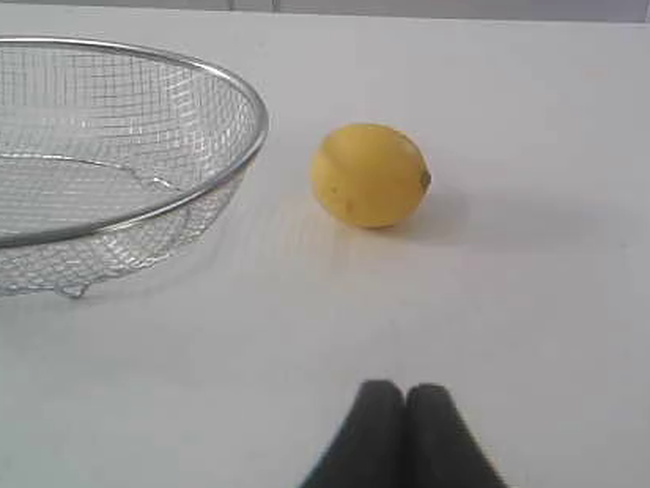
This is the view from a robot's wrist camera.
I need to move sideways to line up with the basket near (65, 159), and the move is eight inches left.
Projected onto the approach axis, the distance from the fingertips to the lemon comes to twelve inches.
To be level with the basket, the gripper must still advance fifteen inches.
